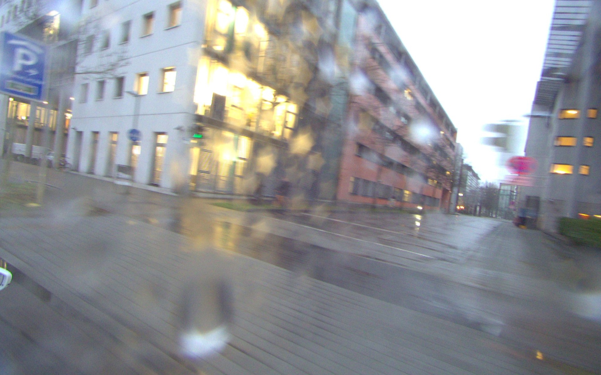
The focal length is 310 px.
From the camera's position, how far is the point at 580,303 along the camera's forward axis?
568 centimetres

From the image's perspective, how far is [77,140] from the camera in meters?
23.7

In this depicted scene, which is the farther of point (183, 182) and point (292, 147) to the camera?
point (292, 147)

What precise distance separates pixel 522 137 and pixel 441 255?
4.28 metres

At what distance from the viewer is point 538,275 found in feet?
26.1

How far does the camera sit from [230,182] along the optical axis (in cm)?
1880

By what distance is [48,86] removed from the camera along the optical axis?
28.1 feet

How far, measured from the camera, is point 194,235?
735cm

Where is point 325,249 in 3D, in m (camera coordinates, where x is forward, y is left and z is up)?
(7.89, -0.59, -1.32)

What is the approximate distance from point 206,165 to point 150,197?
3987mm

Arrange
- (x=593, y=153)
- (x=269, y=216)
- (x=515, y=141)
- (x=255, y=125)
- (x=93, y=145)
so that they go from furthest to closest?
(x=593, y=153) → (x=93, y=145) → (x=255, y=125) → (x=269, y=216) → (x=515, y=141)

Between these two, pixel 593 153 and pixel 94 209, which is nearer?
pixel 94 209

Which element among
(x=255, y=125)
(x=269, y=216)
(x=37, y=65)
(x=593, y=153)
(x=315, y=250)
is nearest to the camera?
(x=315, y=250)

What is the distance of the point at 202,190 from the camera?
1719 cm

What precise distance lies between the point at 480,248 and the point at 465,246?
0.52 m

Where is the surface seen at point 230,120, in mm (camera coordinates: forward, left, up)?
(18554, 4293, 4352)

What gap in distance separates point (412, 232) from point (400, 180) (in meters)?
33.4

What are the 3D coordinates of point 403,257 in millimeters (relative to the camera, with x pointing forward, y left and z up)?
(8182, -2677, -1580)

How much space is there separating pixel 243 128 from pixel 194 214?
31.1ft

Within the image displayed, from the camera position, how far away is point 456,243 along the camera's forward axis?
42.1ft

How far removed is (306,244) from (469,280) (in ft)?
12.5

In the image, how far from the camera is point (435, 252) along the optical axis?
9793 mm

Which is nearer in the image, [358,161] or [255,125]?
[255,125]
